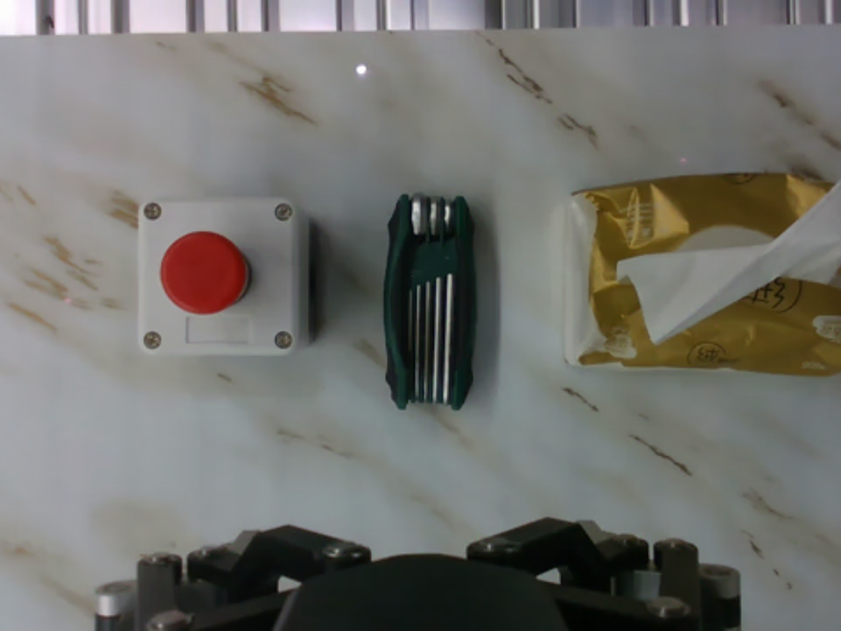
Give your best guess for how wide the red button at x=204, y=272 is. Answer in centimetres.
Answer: The physical width of the red button at x=204, y=272 comes out to 3.4 cm.
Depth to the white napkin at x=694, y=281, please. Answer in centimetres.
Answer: In this image, the depth of the white napkin at x=694, y=281 is roughly 34.9 cm.
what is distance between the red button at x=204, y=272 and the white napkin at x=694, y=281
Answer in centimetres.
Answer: The estimated distance from the white napkin at x=694, y=281 to the red button at x=204, y=272 is 21.0 cm.
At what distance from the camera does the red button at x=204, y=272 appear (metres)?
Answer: From the viewpoint of this photo, the red button at x=204, y=272 is 0.322 m away.
